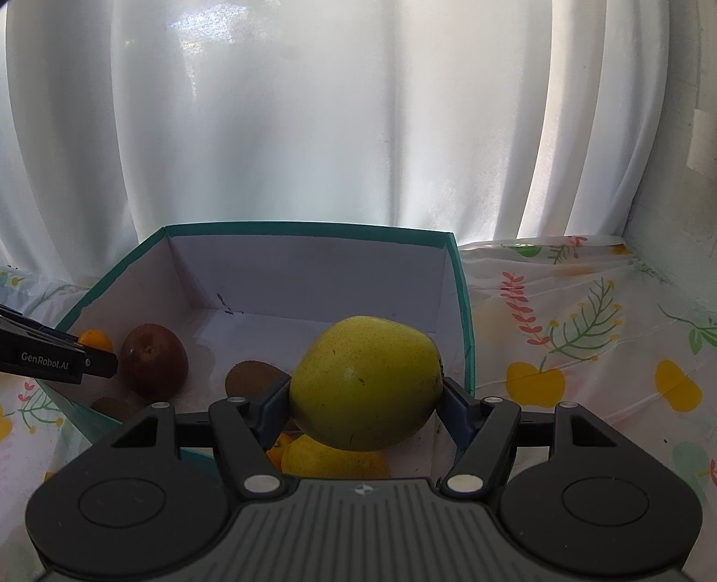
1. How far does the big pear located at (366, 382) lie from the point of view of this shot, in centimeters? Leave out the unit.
10.7
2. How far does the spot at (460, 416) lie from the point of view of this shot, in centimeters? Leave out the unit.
9.9
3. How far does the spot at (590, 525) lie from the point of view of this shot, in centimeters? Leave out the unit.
3.7
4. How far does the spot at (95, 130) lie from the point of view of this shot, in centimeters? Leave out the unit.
27.0
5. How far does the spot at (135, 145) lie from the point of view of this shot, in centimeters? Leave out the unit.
28.6
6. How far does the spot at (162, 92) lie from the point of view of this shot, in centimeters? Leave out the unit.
26.4
